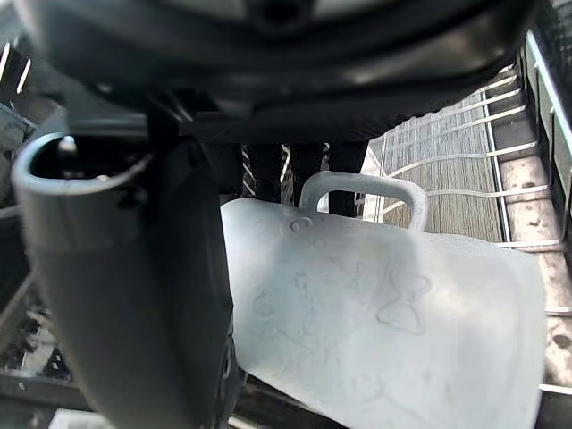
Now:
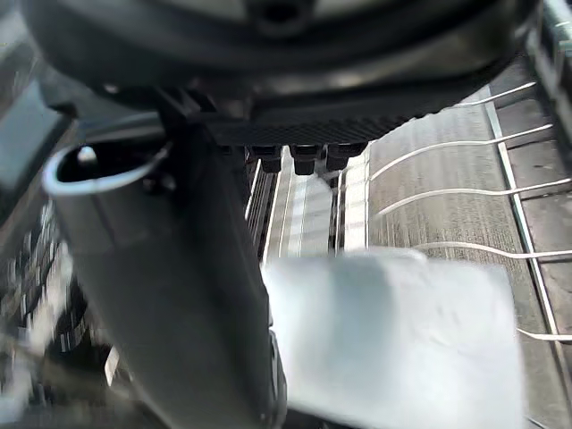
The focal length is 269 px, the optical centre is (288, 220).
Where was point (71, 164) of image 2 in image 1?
on the gripper
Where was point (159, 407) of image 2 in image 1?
on the gripper
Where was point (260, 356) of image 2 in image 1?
on the gripper
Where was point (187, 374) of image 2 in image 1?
on the gripper
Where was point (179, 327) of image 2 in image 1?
on the gripper
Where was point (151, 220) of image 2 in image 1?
on the gripper
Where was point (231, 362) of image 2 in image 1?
on the gripper
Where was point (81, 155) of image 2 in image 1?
on the gripper
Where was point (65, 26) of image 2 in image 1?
on the gripper
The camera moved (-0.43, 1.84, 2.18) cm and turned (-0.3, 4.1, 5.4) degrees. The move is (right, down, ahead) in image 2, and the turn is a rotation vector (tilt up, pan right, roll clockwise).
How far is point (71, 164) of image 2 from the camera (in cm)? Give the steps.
Match in image 1: it moves with the camera, so can't triangulate
Depth by eye ≈ 4.6 cm
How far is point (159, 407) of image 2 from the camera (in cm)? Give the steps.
Match in image 1: it moves with the camera, so can't triangulate
Depth by eye ≈ 6.5 cm
